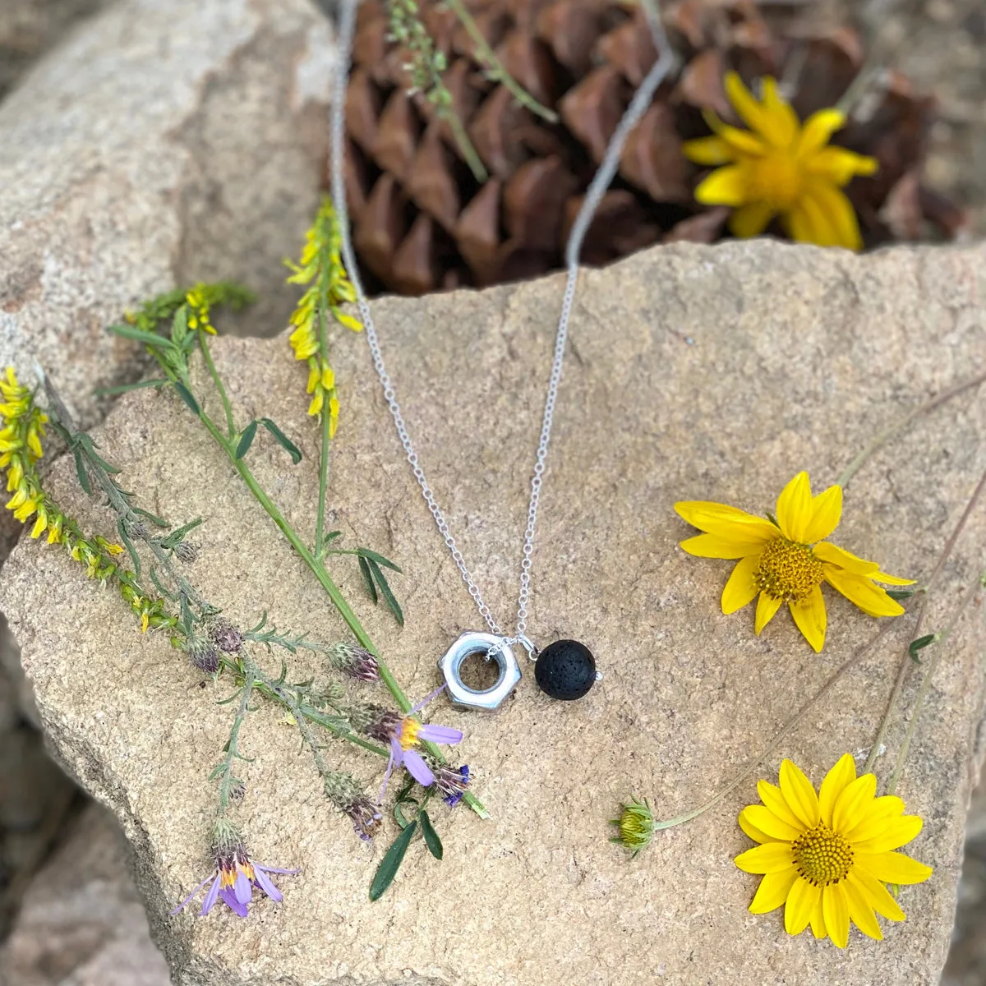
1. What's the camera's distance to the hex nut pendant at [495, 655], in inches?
The depth is 9in.
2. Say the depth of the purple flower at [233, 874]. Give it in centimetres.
About 22cm from the camera.
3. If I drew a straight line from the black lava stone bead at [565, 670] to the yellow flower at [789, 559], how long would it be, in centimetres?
I'd say 4cm.
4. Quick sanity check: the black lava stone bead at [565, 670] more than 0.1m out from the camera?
Yes.
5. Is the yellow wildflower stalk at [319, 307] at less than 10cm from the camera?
No.
